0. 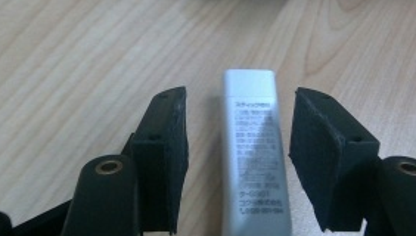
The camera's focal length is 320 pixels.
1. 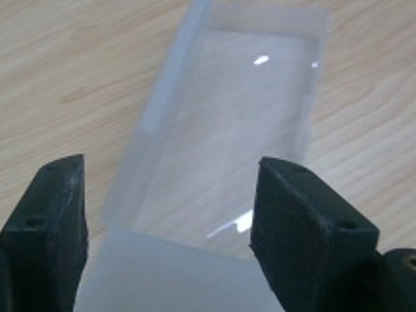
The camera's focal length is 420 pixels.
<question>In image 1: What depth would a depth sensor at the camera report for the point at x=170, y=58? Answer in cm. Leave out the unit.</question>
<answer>26.9</answer>
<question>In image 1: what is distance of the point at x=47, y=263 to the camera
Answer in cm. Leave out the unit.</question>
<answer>7.0</answer>
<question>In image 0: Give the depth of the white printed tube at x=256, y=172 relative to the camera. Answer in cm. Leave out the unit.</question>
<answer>9.0</answer>
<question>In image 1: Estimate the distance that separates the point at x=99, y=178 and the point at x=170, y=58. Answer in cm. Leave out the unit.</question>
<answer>9.8</answer>
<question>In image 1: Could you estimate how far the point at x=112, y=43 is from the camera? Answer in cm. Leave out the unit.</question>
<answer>28.0</answer>
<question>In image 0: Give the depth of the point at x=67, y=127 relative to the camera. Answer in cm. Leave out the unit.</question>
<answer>12.8</answer>
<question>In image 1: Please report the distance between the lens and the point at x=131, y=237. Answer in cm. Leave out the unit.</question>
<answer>19.4</answer>
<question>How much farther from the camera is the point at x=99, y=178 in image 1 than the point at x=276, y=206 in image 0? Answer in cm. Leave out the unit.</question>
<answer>12.7</answer>
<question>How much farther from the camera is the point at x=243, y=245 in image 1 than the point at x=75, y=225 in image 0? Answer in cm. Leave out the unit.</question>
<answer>13.6</answer>
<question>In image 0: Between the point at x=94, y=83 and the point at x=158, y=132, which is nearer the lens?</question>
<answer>point at x=158, y=132</answer>
